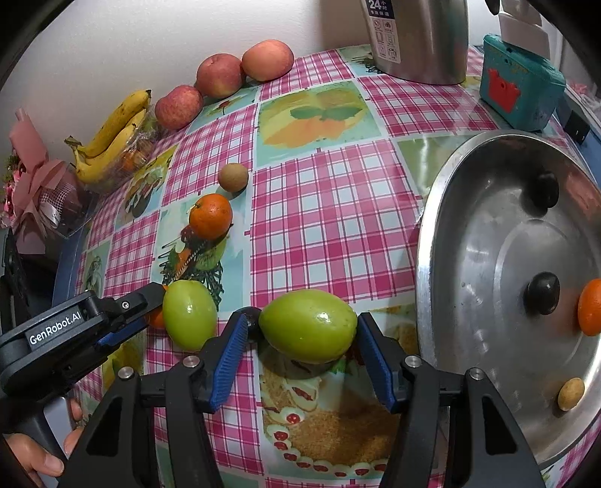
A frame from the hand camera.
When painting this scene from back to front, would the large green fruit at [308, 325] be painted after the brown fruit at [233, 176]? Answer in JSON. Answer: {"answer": "yes"}
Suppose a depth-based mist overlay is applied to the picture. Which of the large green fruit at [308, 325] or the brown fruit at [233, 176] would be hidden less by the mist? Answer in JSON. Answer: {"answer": "the large green fruit"}
